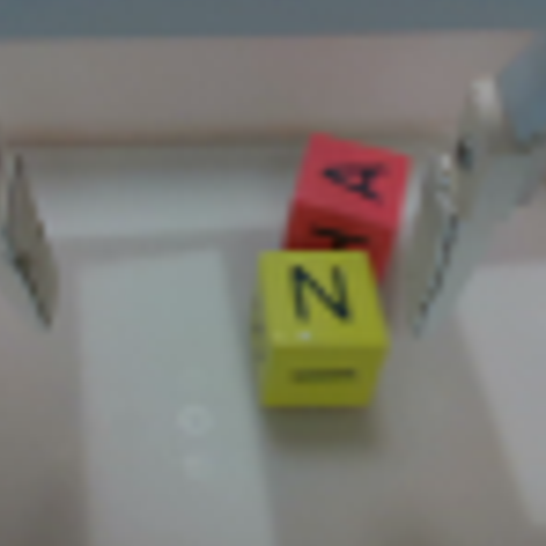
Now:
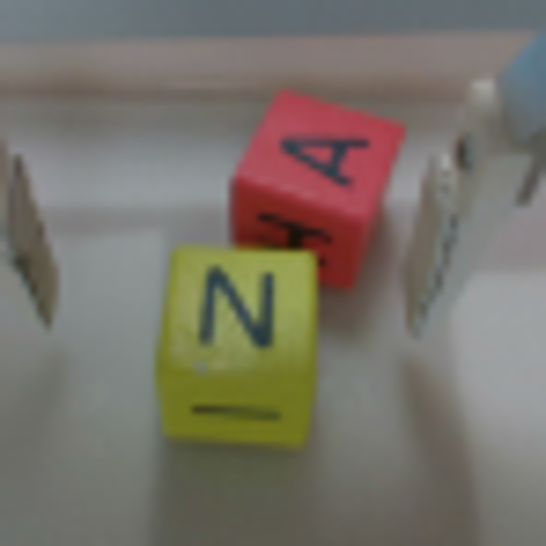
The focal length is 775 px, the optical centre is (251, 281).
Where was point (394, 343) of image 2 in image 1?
[417, 321]
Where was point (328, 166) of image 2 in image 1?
[360, 187]
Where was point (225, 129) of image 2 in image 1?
[250, 168]
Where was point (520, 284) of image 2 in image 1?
[501, 270]
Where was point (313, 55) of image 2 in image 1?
[315, 106]
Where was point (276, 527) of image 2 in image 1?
[358, 466]
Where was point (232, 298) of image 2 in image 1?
[314, 288]
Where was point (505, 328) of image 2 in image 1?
[497, 303]
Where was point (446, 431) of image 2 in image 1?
[469, 382]
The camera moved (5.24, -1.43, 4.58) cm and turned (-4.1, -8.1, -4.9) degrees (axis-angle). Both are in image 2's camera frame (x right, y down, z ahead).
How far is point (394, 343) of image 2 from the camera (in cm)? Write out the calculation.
Match in image 1: (417, 321)
Lens distortion: small
Without the rotation = (417, 321) rotated by (4.1, 8.1, 4.9) degrees = (534, 285)
Shift in x = 534 - 394 = 140 px
Pixels from centre = 534 - 251 = 283 px
Depth = (focal length * move right - pixels from centre * move ahead) / shift = (775 * 5.24 - 283 * 4.58) / 140 = (4061 - 1296.14) / 140 = 2764.86 / 140 = 19.7 cm
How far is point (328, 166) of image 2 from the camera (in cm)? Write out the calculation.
Match in image 1: (360, 187)
Lens distortion: small
Without the rotation = (360, 187) rotated by (4.1, 8.1, 4.9) degrees = (487, 141)
Shift in x = 487 - 328 = 159 px
Pixels from centre = 487 - 251 = 236 px
Depth = (focal length * move right - pixels from centre * move ahead) / shift = (775 * 5.24 - 236 * 4.58) / 159 = (4061 - 1080.88) / 159 = 2980.12 / 159 = 18.7 cm
